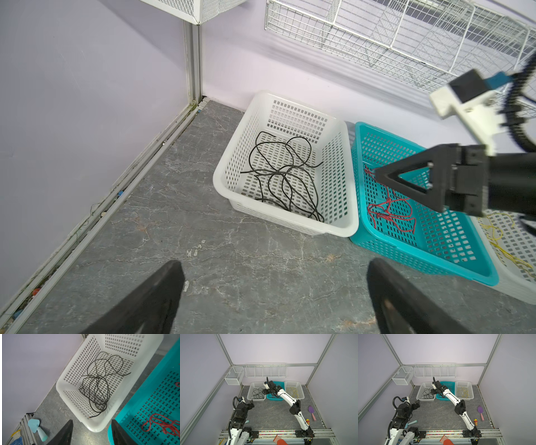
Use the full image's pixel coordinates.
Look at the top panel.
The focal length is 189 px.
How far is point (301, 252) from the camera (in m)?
0.380
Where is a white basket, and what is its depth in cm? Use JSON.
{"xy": [228, 173], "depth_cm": 35.8}
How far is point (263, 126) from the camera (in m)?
0.573
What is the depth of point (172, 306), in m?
0.088
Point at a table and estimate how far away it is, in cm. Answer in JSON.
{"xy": [161, 220], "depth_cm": 35.2}
